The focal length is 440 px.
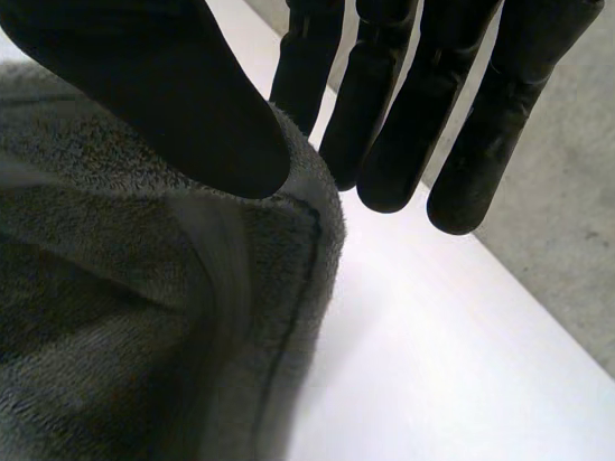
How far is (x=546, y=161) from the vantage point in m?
0.53

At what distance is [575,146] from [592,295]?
18.9 centimetres

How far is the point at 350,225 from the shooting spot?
0.41 metres

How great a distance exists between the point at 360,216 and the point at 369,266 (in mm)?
71

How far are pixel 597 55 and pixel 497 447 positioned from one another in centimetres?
42.9

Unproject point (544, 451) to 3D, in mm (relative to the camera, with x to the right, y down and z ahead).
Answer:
(196, 182, 357)

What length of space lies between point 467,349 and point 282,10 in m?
0.56

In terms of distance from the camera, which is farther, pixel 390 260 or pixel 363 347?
pixel 390 260

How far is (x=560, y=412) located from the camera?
0.41 meters

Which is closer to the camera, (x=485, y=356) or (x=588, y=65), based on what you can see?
(x=485, y=356)

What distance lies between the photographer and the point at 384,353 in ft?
1.06

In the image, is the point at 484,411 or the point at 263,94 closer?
the point at 484,411

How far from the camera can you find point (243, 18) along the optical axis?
2.142 feet

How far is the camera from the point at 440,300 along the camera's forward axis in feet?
1.38

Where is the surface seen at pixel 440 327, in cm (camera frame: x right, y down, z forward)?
(11.8, 8.6, 38.8)

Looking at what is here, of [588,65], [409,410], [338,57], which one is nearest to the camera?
[409,410]

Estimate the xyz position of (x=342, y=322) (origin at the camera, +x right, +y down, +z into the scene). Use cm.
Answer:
(2.5, 6.6, 31.9)

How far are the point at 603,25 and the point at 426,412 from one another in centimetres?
45.8

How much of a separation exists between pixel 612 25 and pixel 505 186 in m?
0.21

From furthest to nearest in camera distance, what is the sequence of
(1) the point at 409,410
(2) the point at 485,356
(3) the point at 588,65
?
1. (3) the point at 588,65
2. (2) the point at 485,356
3. (1) the point at 409,410

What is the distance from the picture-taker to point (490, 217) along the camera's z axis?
584 millimetres

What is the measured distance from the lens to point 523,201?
1.825 ft

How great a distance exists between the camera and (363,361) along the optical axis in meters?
0.30
